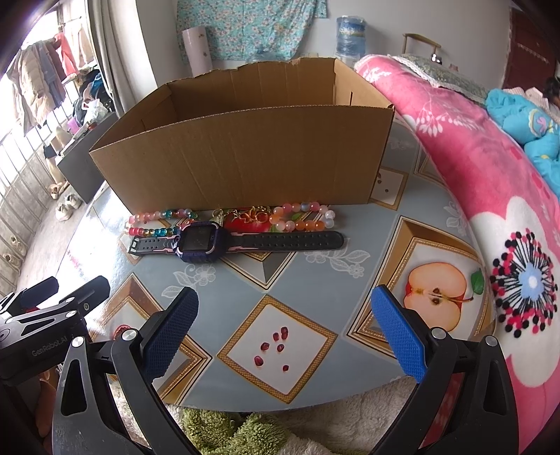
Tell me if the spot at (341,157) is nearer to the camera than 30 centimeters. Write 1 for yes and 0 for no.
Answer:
1
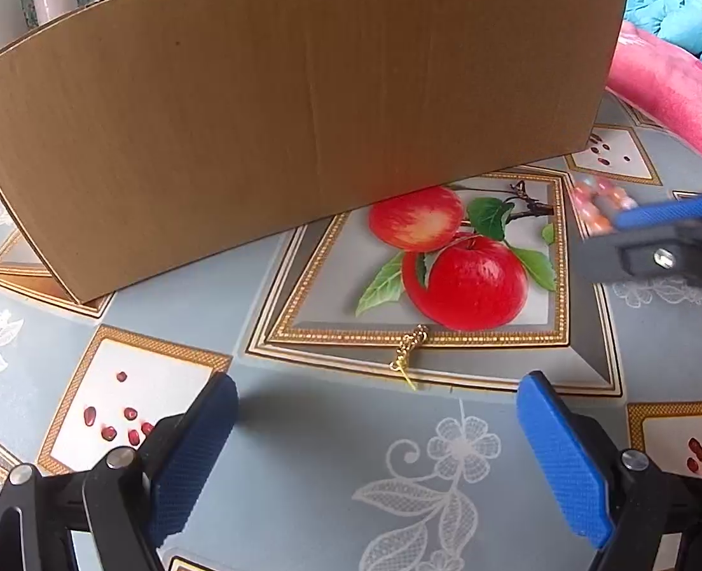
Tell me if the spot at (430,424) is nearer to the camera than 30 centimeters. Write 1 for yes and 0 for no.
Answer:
1
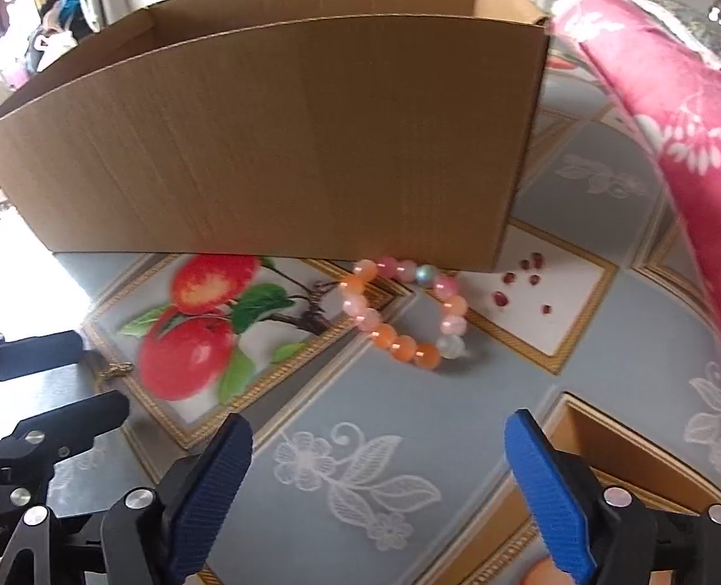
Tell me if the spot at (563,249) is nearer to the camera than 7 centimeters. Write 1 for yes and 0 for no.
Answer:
0
